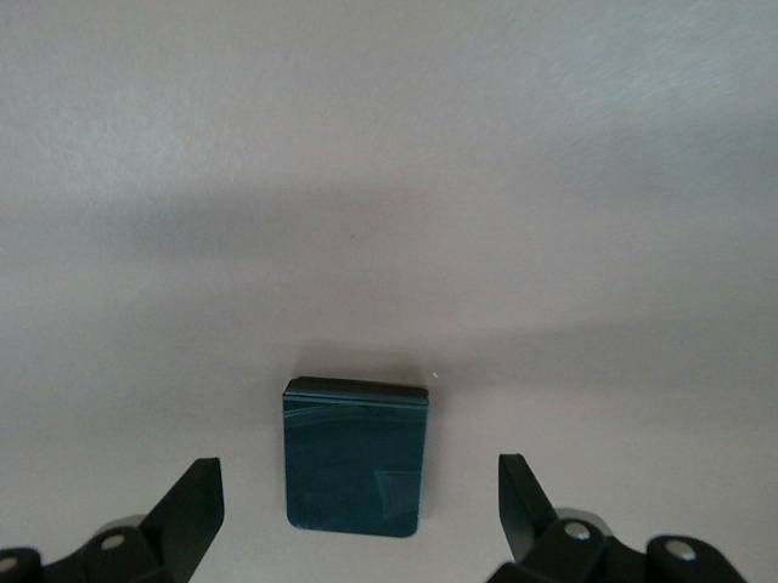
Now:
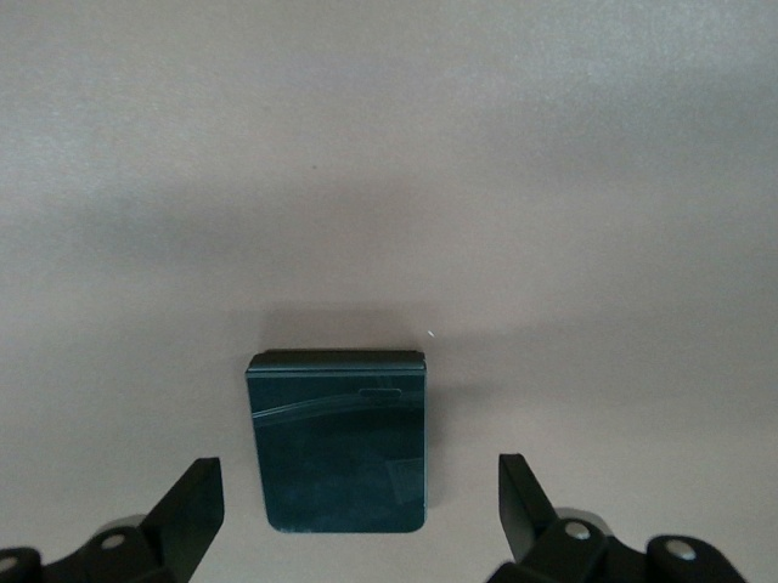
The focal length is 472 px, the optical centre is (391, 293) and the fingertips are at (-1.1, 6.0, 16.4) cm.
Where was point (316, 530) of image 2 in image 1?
[326, 528]
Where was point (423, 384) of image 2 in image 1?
[426, 415]
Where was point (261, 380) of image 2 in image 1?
[294, 402]
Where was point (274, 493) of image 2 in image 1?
[294, 494]
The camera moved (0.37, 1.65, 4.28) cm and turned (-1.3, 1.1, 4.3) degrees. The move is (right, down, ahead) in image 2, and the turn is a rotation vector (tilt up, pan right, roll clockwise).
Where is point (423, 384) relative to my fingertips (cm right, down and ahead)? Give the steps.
Match in image 1: (426, 415)
Lens distortion: small
Without the rotation = (426, 415) rotated by (1.3, -1.1, -4.3) degrees = (425, 401)
Parallax in y = 401 - 384 = 17 px
Pixels from centre = 401 - 293 = 108 px
Depth = (focal length * move down - pixels from centre * move ahead) / parallax = (472 * 1.65 - 108 * 4.28) / 17 = (778.8 - 462.24) / 17 = 316.56 / 17 = 18.6 cm
Right of the camera = (x - centre x) * depth / focal length = (423 - 391) * 18.6 / 472 = 1.3 cm
Down from the camera = (y - centre y) * depth / focal length = (384 - 293) * 18.6 / 472 = 3.6 cm
Offset = (right, down, depth) - fingertips = (1.3, 3.6, 18.6) - (-1.1, 6.0, 16.4) = (2.4, -2.4, 2.2) cm
Is that point where the fingertips would close? no
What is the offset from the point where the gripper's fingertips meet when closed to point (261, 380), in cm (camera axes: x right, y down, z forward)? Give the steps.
Match in image 1: (294, 402)
Lens distortion: small
Without the rotation = (294, 402) rotated by (1.3, -1.1, -4.3) degrees = (293, 398)
Parallax in x = 293 - 261 = 32 px
Pixels from centre = 293 - 391 = -98 px
Depth = (focal length * move right - pixels from centre * move ahead) / parallax = (472 * 0.37 - (-98) * 4.28) / 32 = (174.64 - (-419.44)) / 32 = 594.08 / 32 = 18.6 cm
Right of the camera = (x - centre x) * depth / focal length = (261 - 391) * 18.6 / 472 = -5.1 cm
Down from the camera = (y - centre y) * depth / focal length = (380 - 293) * 18.6 / 472 = 3.4 cm
Offset = (right, down, depth) - fingertips = (-5.1, 3.4, 18.6) - (-1.1, 6.0, 16.4) = (-4.0, -2.6, 2.2) cm
Is that point where the fingertips would close? no
